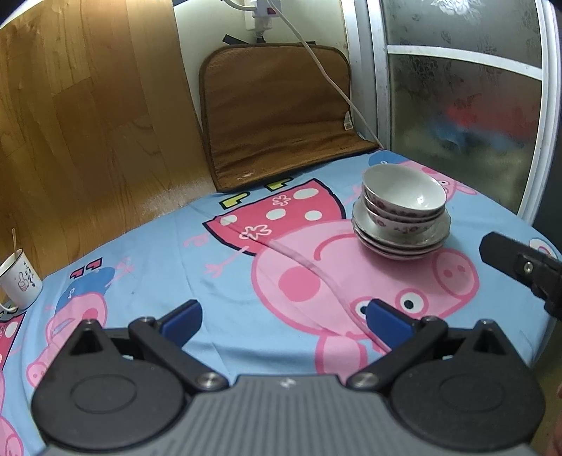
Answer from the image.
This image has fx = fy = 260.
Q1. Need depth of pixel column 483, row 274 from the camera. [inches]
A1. Depth: 9.1 in.

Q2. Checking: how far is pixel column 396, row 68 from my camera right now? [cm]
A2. Approximately 49.4 cm.

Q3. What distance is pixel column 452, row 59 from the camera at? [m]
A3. Pixel column 452, row 59 sits about 0.355 m away.

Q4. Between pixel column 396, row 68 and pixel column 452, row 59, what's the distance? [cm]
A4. The distance is about 16.4 cm.

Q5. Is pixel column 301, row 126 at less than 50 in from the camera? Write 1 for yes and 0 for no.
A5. 1

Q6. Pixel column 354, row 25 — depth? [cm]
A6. Depth: 45.9 cm.

